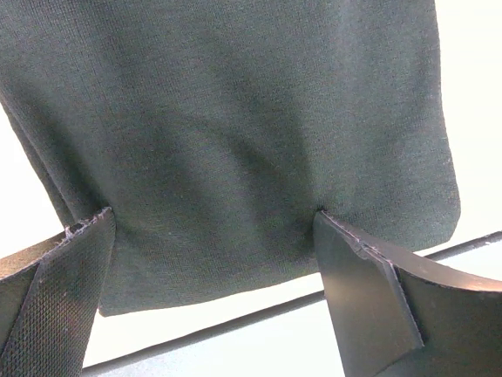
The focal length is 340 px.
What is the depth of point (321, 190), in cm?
13.8
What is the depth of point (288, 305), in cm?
17.1
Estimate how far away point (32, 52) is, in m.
0.110
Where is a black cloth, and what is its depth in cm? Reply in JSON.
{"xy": [220, 104], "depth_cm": 12.3}
